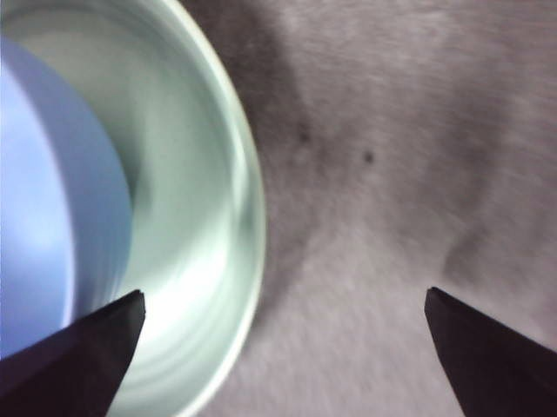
Straight-line distance, the bare desk located at (392, 129) to the bowl located at (44, 217): 4.4 inches.
From the viewpoint of this photo, the bowl located at (44, 217) is 4.6 inches away.
In camera coordinates, the bare desk located at (392, 129) has a depth of 5.3 inches.
Between the point at (171, 130) and the point at (460, 95), the lens is nearest to the point at (460, 95).
